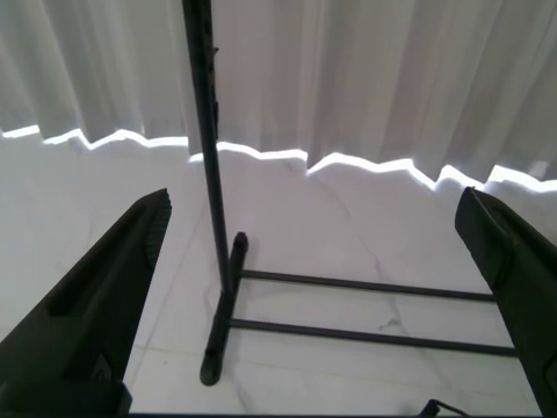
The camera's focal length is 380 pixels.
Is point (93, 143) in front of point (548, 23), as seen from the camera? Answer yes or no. no
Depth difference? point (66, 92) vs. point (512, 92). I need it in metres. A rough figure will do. 0.2
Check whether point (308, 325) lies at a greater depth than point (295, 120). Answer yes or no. no
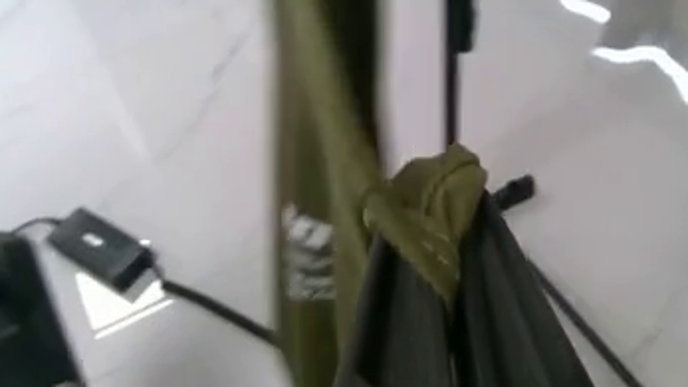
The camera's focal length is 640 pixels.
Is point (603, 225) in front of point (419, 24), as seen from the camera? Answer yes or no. yes
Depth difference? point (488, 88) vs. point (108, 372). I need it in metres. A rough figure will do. 0.3
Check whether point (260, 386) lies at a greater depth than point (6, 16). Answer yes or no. no
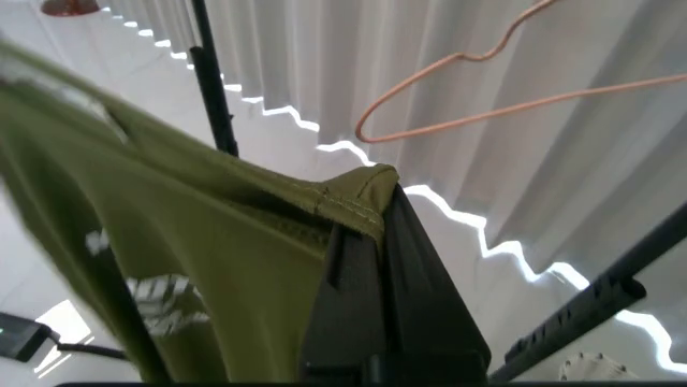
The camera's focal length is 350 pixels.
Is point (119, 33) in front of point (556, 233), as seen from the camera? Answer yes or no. no
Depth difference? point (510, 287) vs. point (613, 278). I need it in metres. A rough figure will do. 0.8
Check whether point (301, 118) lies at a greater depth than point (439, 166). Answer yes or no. yes
